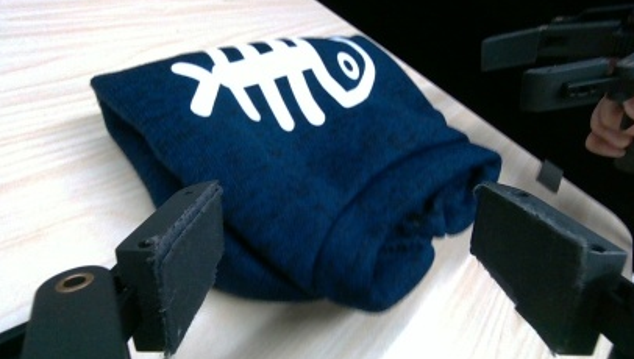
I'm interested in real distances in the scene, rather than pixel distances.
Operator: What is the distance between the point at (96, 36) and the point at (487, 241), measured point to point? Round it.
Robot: 28 cm
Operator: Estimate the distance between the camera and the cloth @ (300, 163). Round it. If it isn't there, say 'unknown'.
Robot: 18 cm
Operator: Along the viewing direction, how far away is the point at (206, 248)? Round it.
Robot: 8 cm
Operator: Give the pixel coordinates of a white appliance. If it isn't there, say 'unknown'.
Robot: unknown
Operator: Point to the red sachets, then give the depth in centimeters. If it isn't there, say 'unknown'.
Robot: unknown
